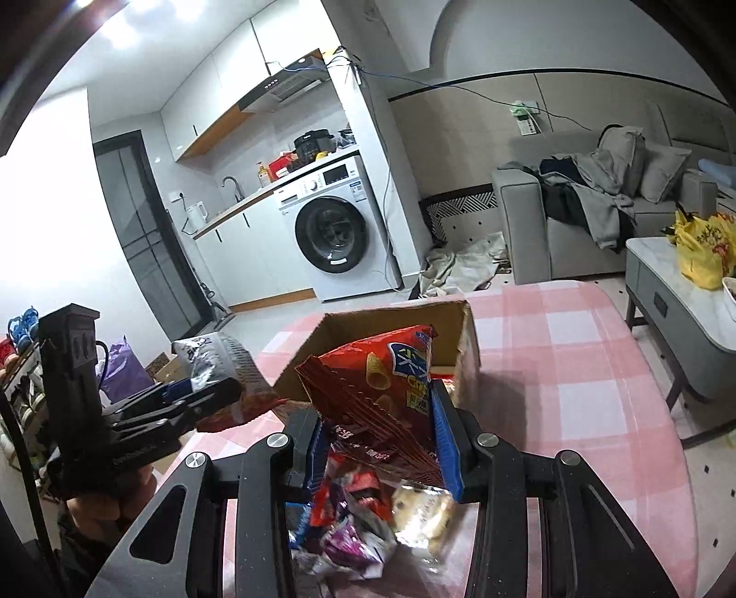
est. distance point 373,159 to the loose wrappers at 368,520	1.65 m
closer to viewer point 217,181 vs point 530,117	point 530,117
